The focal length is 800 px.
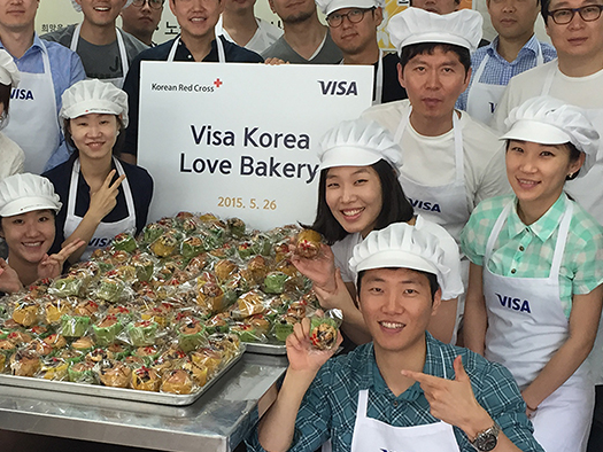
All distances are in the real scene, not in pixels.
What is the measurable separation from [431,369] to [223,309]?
0.63 m

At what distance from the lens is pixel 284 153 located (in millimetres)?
2936

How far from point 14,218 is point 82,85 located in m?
0.56

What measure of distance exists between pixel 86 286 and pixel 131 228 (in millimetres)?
680

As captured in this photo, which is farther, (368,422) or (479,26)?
(479,26)

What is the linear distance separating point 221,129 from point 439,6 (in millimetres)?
1328

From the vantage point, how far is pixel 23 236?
104 inches

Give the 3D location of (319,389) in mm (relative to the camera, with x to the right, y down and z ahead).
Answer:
(43, 391, 1928)

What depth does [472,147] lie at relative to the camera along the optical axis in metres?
2.72

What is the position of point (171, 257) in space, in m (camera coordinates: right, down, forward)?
(-0.43, 0.10, 2.61)

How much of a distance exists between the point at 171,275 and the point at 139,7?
2.52 m

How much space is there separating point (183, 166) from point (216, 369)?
1402mm

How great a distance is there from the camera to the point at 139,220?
2996mm

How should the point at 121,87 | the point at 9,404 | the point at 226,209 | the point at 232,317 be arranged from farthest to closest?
1. the point at 121,87
2. the point at 226,209
3. the point at 232,317
4. the point at 9,404

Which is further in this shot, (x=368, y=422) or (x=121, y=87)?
(x=121, y=87)

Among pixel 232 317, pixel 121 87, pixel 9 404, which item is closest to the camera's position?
pixel 9 404

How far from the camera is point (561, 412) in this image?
2.31 meters

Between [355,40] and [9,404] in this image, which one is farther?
[355,40]

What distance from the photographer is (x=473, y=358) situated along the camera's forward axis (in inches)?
73.9

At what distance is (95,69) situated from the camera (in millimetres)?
3842

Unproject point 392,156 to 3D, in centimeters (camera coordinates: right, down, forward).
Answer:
(26, -20, 231)

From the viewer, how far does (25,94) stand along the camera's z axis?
3357 millimetres

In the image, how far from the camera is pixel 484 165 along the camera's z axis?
271 centimetres
